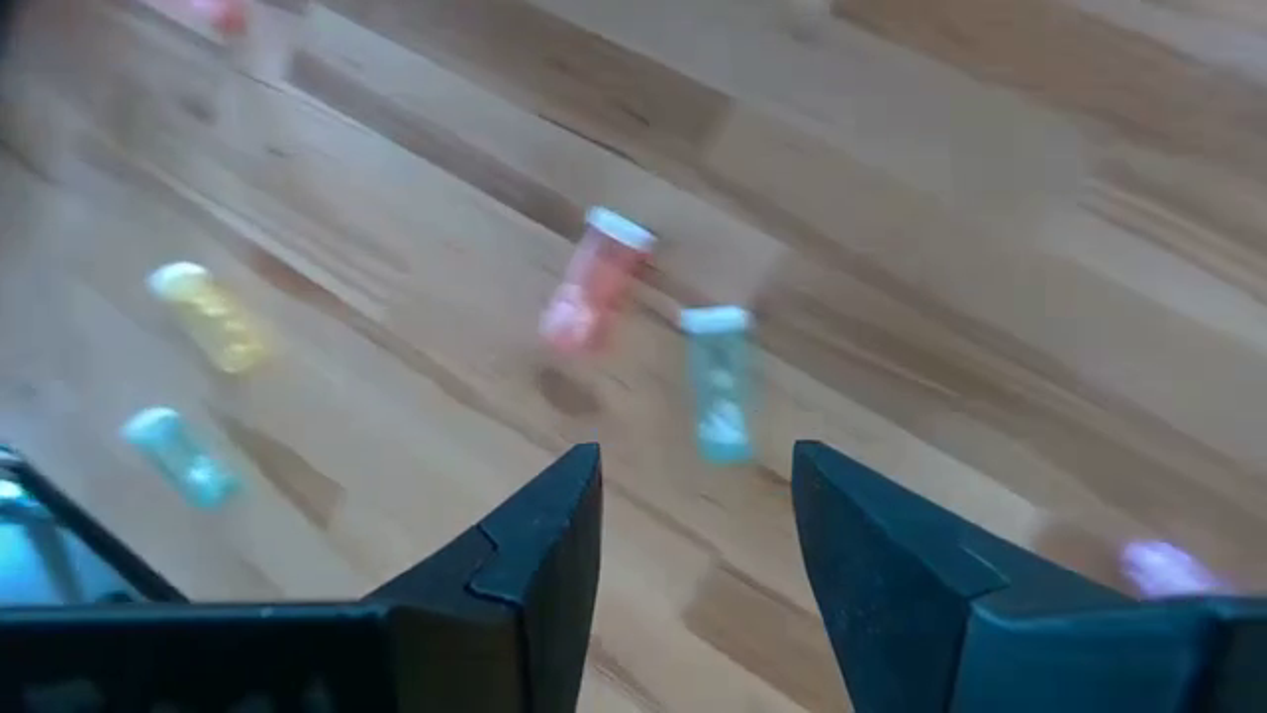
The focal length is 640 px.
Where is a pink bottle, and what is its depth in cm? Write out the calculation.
Location: (618, 244)
Edge pixels: (560, 349), (626, 218)
Apparent size = sqrt((626 - 560)^2 + (349 - 218)^2) = 147 px
Actual size: about 6.9 cm
Distance from the camera = focal length * actual size / apparent size = 640 * 6.9 / 147 = 30.0 cm
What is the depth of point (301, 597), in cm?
37.0
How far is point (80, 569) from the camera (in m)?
0.429
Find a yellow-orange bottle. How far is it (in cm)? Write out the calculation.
Location: (212, 317)
Edge pixels: (168, 266), (253, 365)
Apparent size = sqrt((253 - 168)^2 + (365 - 266)^2) = 130 px
Actual size: about 7.1 cm
Distance from the camera = focal length * actual size / apparent size = 640 * 7.1 / 130 = 35.0 cm
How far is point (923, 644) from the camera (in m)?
0.067
